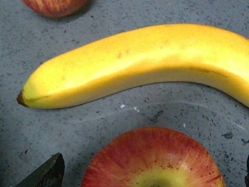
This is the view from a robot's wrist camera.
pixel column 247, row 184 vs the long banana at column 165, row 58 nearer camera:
pixel column 247, row 184
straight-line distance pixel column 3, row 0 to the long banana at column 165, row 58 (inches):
7.2
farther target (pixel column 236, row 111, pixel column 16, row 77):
pixel column 16, row 77
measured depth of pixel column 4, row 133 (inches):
6.4
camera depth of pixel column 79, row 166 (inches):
5.8
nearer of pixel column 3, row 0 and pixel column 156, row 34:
pixel column 156, row 34
